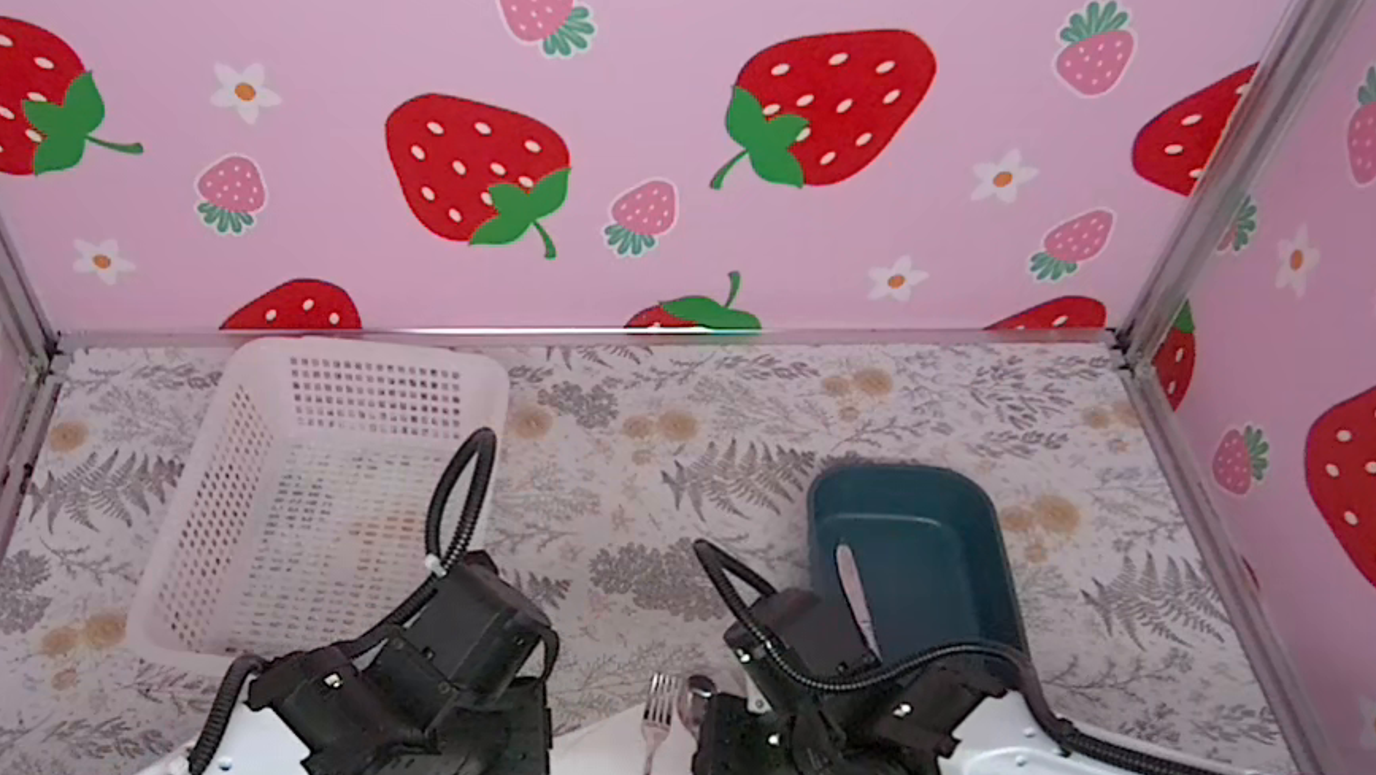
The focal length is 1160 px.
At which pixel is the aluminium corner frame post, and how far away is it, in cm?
(24, 256), 119.4 cm
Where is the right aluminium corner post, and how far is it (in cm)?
(1299, 115), 103.6 cm
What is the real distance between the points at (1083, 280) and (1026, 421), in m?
0.178
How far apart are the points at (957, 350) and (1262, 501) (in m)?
0.318
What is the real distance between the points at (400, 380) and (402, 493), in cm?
10.8
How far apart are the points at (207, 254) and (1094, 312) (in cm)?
96.0
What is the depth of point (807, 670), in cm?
68.0
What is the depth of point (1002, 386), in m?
1.209
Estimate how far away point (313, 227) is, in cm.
118.4
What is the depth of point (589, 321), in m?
1.277
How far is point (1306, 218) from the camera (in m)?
1.032
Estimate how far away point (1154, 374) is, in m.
1.276
